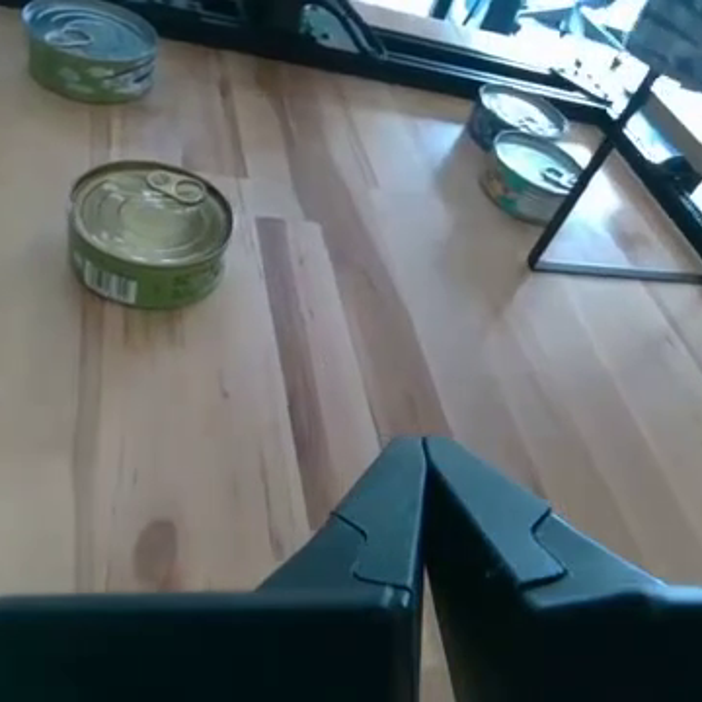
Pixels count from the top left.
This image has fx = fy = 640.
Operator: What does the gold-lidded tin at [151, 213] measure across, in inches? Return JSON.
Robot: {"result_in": 3.1}
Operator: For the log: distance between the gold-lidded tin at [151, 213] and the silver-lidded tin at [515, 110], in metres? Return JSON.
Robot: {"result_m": 0.369}
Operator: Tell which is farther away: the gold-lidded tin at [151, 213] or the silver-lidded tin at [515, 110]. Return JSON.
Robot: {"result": "silver-lidded tin"}
